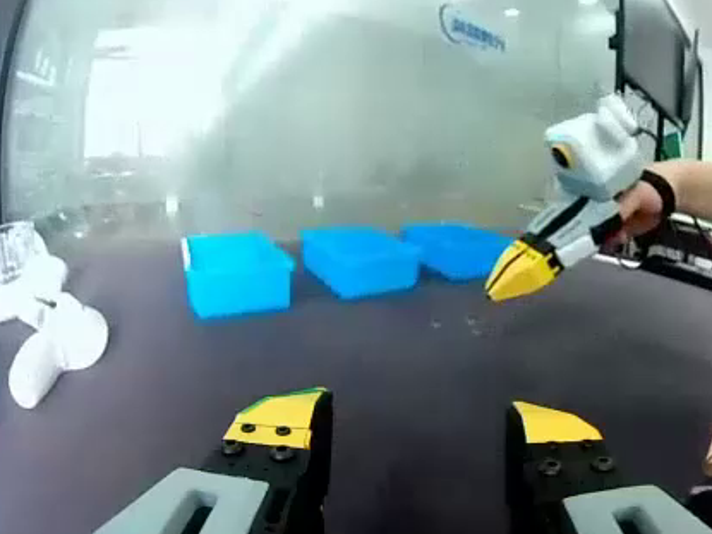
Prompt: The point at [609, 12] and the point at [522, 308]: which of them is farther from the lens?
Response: the point at [609, 12]

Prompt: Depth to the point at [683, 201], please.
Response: approx. 22.6cm

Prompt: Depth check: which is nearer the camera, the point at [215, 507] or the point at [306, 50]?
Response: the point at [215, 507]

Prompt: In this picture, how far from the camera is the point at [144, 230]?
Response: approx. 57.8cm

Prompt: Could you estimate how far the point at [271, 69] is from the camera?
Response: approx. 59.0cm

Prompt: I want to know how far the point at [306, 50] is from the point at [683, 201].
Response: approx. 65.4cm

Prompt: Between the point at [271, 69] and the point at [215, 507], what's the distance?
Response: approx. 68.1cm

